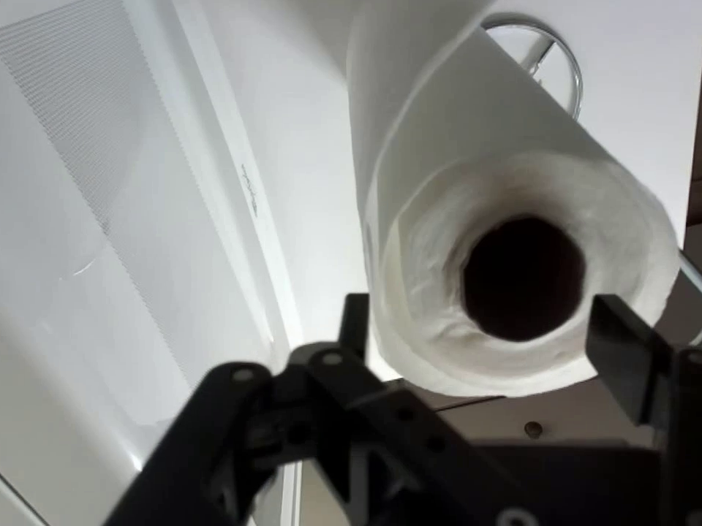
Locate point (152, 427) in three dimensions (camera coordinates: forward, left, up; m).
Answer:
(0.190, 0.069, -0.057)

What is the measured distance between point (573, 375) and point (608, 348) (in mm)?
39

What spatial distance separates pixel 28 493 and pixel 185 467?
119mm

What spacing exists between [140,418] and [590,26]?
1.285 ft

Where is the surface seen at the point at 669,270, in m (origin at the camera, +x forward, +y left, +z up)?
(0.163, -0.100, -0.002)

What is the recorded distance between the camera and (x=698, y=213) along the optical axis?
126.4 centimetres

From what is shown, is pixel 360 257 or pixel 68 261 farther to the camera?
pixel 360 257

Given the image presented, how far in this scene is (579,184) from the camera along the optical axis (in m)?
0.155

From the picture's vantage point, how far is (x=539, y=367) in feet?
0.585

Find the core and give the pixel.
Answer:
[526,277]

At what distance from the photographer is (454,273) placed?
0.171m

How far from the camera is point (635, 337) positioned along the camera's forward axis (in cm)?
13.1

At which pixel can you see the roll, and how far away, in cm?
[491, 183], 15.7 cm

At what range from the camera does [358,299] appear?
15.5 centimetres

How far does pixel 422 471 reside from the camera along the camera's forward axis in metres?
0.080

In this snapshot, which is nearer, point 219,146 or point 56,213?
point 56,213

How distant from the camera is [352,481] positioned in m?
0.103

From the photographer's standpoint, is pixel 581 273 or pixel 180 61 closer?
pixel 581 273

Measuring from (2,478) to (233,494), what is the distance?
117 millimetres
